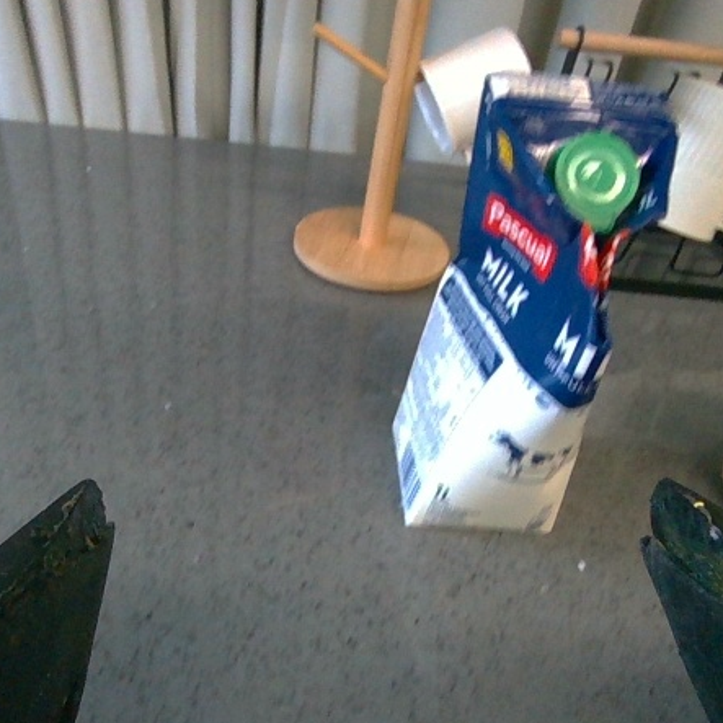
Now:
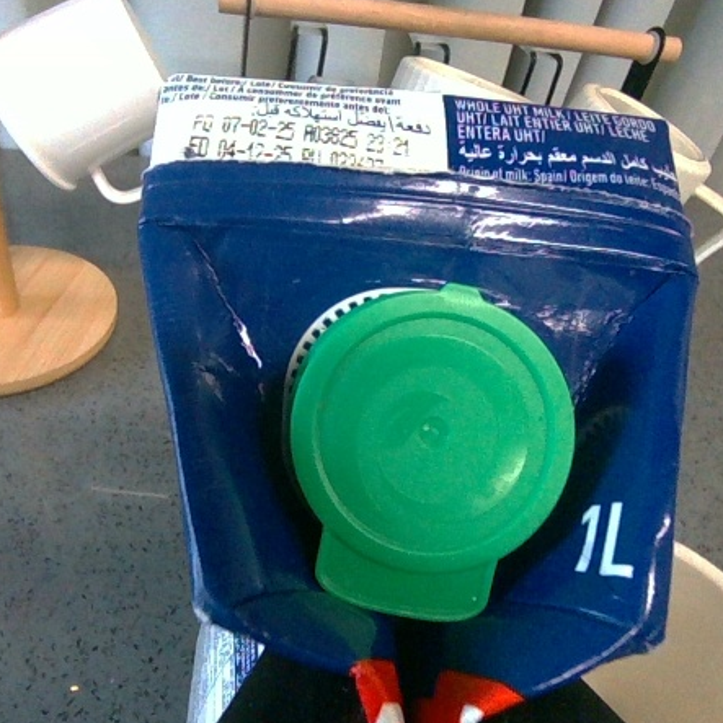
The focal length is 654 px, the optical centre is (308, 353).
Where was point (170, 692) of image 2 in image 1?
hidden
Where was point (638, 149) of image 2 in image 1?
moved
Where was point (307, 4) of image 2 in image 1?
[619, 42]
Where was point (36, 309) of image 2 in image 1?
[396, 244]
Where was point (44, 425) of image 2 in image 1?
[424, 310]
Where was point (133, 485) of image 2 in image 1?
hidden
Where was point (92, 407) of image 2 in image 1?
hidden
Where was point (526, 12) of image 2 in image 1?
out of view
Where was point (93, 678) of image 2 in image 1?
hidden
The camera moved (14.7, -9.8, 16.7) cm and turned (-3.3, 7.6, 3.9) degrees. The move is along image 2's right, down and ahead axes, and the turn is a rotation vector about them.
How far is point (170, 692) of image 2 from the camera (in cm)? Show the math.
Match in image 1: hidden, so can't triangulate
Depth ≈ 23.1 cm
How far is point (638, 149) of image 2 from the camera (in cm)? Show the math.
Match in image 1: it moved, so can't triangulate
Depth ≈ 8.1 cm
